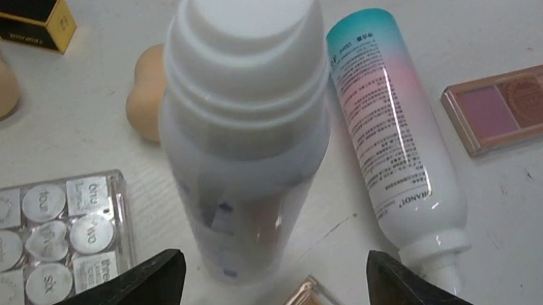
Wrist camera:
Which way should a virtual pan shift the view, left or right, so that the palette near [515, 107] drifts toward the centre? Right
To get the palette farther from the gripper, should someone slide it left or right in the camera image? Right
